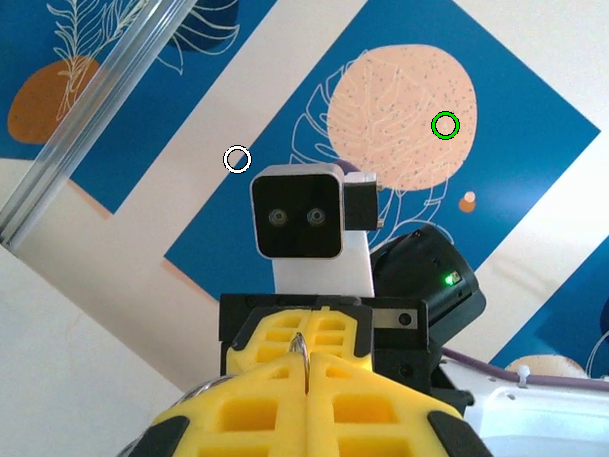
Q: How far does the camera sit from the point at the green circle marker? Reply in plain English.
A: Its depth is about 24.1 inches.
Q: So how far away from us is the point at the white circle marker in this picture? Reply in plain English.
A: It's roughly 24.9 inches from the lens.
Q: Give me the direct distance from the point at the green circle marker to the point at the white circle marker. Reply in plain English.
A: They're about 13.4 inches apart.
